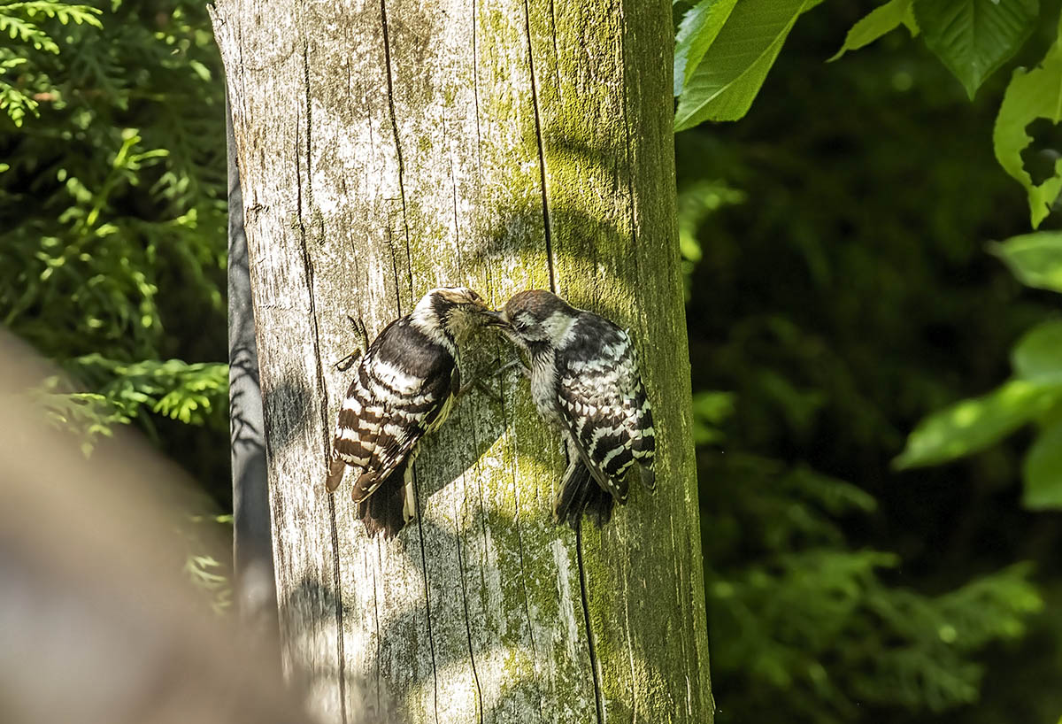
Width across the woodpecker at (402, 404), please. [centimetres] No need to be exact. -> Roughly 5 centimetres
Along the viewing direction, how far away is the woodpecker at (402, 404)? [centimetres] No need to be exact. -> Roughly 74 centimetres
